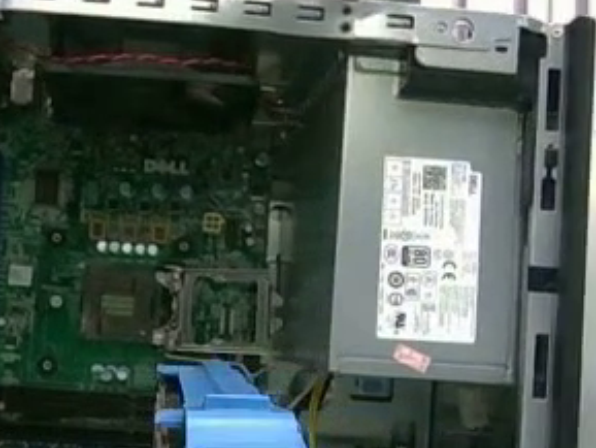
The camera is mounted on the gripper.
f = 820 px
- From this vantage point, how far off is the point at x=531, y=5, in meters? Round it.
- 0.56 m
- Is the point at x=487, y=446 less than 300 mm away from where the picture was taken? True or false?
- false
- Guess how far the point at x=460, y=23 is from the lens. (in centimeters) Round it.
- 36 cm
